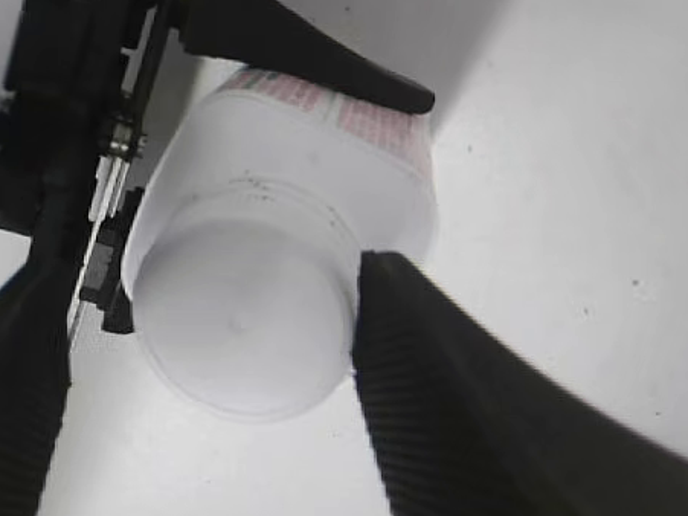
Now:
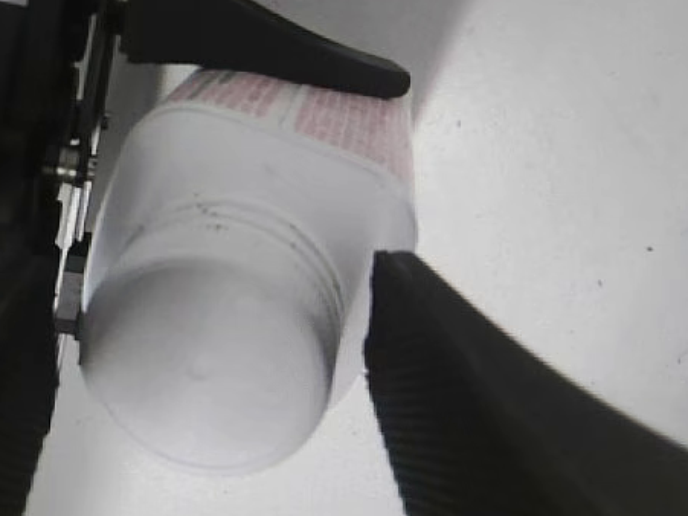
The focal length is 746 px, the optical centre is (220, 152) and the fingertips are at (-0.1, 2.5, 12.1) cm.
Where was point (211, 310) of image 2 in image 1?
[256, 269]
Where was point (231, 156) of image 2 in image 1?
[279, 142]
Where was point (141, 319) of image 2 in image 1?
[191, 271]
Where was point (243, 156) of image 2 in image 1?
[290, 143]
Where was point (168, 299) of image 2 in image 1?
[218, 256]
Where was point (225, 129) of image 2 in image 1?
[276, 117]
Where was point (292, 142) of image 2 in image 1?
[334, 136]
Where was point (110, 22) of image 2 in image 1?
[173, 14]
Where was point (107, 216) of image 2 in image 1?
[158, 185]
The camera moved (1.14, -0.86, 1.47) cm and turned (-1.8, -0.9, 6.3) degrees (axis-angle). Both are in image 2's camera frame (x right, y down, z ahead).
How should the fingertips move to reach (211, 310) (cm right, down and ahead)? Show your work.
Same point in image 1: (256, 269)
Lens distortion: small
With the camera's turn undone = (256, 269) rotated by (1.8, 0.9, -6.3) degrees = (279, 240)
Shift in y = 240 - 310 = -70 px
Pixels from centre = 240 - 152 = 88 px
Depth = (focal length * move down - pixels from centre * move ahead) / shift = (746 * (-0.86) - 88 * 1.47) / (-70) = (-641.56 - 129.36) / (-70) = -770.92 / (-70) = 11.0 cm
Right of the camera = (x - centre x) * depth / focal length = (211 - 220) * 11.0 / 746 = -0.1 cm
Down from the camera = (y - centre y) * depth / focal length = (310 - 152) * 11.0 / 746 = 2.3 cm
From the fingertips = (right, down, depth) - fingertips = (-0.1, 2.3, 11.0) - (-0.1, 2.5, 12.1) = (0.0, -0.2, -1.1) cm
Between the fingers? yes
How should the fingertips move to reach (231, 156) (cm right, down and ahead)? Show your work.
Same point in image 1: (279, 142)
Lens distortion: small
With the camera's turn undone = (279, 142) rotated by (1.8, 0.9, -6.3) degrees = (288, 111)
Shift in x = 288 - 231 = 57 px
Pixels from centre = 288 - 220 = 68 px
Depth = (focal length * move right - pixels from centre * move ahead) / shift = (746 * 1.14 - 68 * 1.47) / 57 = (850.44 - 99.96) / 57 = 750.48 / 57 = 13.2 cm
Right of the camera = (x - centre x) * depth / focal length = (231 - 220) * 13.2 / 746 = 0.2 cm
Down from the camera = (y - centre y) * depth / focal length = (156 - 152) * 13.2 / 746 = 0.1 cm
From the fingertips = (right, down, depth) - fingertips = (0.2, 0.1, 13.2) - (-0.1, 2.5, 12.1) = (0.3, -2.4, 1.1) cm
Between the fingers? no
